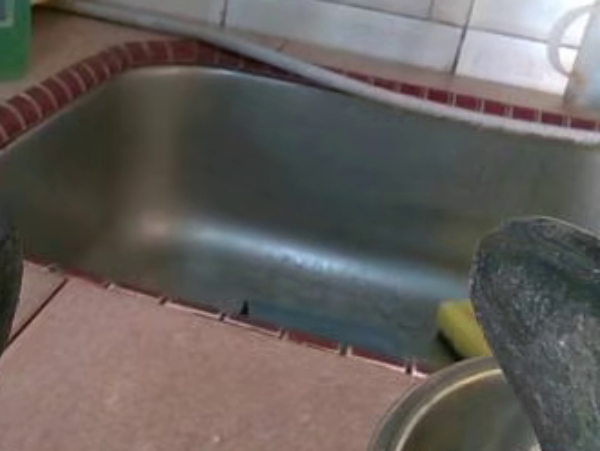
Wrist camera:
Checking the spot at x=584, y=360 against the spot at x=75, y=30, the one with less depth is the spot at x=584, y=360.
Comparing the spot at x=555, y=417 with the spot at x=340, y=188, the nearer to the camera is the spot at x=555, y=417.
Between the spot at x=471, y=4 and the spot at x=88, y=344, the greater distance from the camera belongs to the spot at x=471, y=4.
